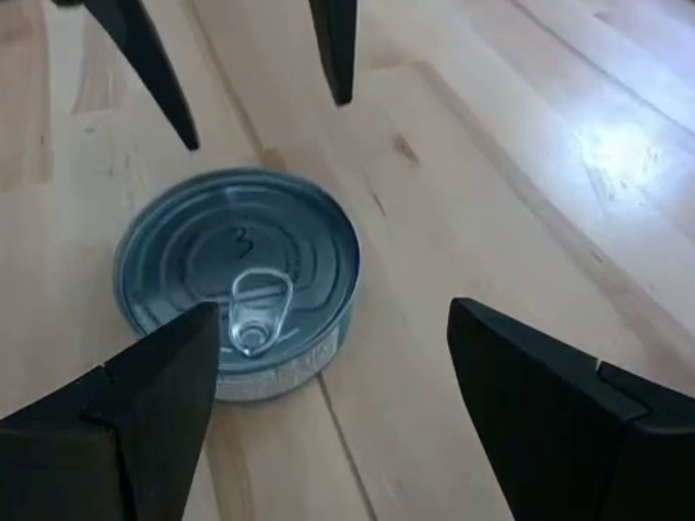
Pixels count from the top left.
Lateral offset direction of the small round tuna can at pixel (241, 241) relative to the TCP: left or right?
I'd say left.
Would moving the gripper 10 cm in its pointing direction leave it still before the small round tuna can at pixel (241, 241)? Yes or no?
No
